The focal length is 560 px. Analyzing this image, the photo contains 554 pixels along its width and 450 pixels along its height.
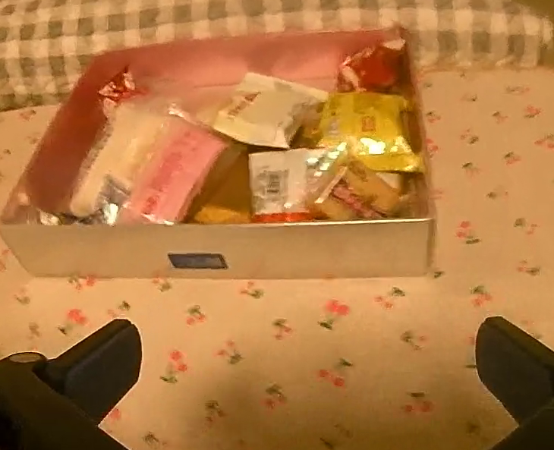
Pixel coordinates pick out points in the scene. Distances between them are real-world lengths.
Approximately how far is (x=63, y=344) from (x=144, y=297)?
57 mm

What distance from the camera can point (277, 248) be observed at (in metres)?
0.30

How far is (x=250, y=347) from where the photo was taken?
29.1cm

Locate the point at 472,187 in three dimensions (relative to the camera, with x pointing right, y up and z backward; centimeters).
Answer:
(12.3, 2.3, -34.2)

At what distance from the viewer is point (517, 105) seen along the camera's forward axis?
0.39 m

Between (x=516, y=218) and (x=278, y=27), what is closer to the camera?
(x=516, y=218)

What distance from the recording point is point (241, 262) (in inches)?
12.18

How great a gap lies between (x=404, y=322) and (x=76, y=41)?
0.37 metres

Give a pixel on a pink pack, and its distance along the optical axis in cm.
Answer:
[175, 174], 33.5 cm

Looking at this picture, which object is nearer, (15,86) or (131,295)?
(131,295)

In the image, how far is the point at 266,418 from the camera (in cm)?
26.2

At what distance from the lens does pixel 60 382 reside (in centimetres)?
9.5

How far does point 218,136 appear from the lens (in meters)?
0.36

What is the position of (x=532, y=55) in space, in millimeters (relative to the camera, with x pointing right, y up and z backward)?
(215, 141, -428)

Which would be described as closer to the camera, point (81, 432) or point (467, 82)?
point (81, 432)

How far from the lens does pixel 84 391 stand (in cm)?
10.3

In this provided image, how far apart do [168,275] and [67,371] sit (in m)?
0.23

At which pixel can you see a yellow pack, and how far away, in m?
(372, 127), 0.342 m

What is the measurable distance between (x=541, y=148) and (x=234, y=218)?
21.1 cm
